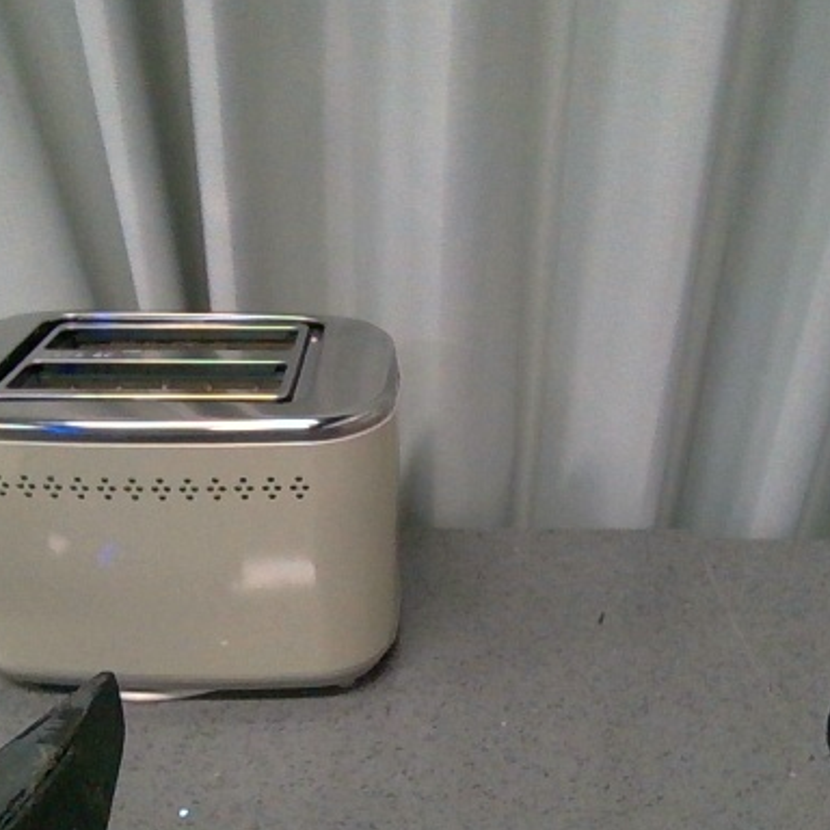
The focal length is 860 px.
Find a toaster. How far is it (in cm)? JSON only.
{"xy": [180, 524], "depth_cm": 42.9}
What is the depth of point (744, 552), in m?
0.64
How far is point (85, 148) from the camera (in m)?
0.55
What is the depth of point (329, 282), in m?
0.62
